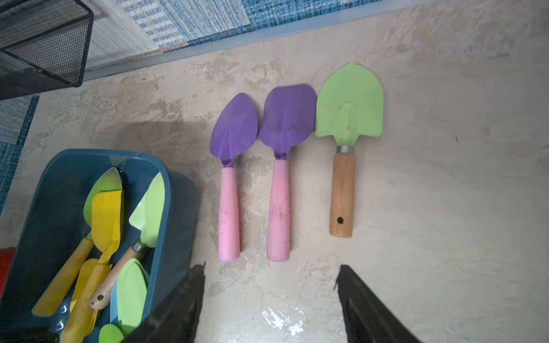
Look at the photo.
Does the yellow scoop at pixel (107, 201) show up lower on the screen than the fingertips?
No.
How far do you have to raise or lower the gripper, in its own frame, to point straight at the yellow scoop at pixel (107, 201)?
The gripper's vertical error to the yellow scoop at pixel (107, 201), expressed in its own frame, is 3.5 in down.
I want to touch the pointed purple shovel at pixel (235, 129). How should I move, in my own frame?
The end effector reaches the pointed purple shovel at pixel (235, 129) with its fingertips after moving 1.9 in left, 0.8 in up and 7.1 in forward.
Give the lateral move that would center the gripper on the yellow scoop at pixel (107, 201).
The side offset from the fingertips to the yellow scoop at pixel (107, 201) works out to 10.3 in left.
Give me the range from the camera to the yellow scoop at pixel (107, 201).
The image puts the yellow scoop at pixel (107, 201) at a depth of 11.9 in.
